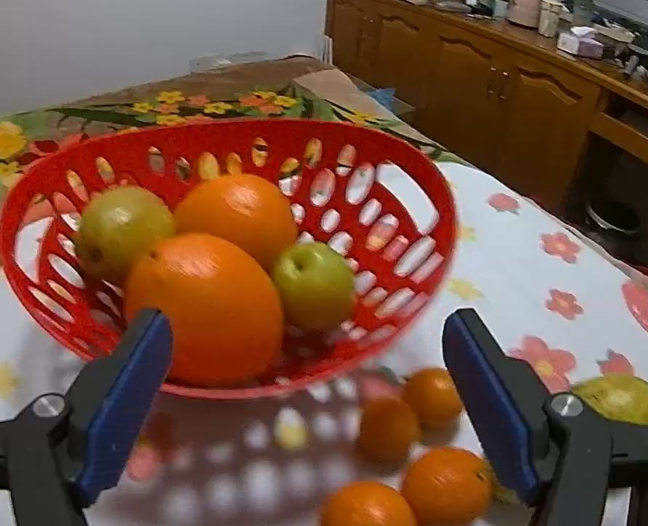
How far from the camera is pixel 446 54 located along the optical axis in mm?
1571

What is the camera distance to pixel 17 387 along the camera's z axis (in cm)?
22.1

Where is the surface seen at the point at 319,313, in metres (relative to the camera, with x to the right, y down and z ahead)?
(-0.003, 0.028, 0.247)

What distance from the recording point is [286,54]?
2.175 metres

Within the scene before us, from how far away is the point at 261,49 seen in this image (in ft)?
6.842

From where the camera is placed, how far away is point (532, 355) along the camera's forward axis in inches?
11.35

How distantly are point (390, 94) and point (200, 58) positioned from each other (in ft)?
3.085

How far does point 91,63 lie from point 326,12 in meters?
1.255

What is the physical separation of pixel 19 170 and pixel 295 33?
5.633ft

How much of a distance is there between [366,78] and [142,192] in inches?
79.83

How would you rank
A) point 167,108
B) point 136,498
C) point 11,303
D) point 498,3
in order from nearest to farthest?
point 136,498 < point 11,303 < point 167,108 < point 498,3

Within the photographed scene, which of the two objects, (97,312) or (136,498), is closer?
(136,498)

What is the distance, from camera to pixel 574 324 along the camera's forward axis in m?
0.312

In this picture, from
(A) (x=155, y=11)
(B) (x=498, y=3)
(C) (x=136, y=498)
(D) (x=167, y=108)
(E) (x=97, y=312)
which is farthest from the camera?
(A) (x=155, y=11)

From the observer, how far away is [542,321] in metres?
0.314

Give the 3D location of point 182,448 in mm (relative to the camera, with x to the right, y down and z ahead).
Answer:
(-74, 103, 219)

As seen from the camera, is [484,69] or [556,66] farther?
[484,69]

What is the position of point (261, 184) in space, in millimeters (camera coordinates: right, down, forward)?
(-39, -49, 276)

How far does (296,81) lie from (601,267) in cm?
120.9

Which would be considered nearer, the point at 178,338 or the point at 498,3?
the point at 178,338

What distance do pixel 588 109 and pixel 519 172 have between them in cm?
38.2

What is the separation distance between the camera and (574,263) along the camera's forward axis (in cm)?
36.9

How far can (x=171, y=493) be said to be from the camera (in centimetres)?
19.8
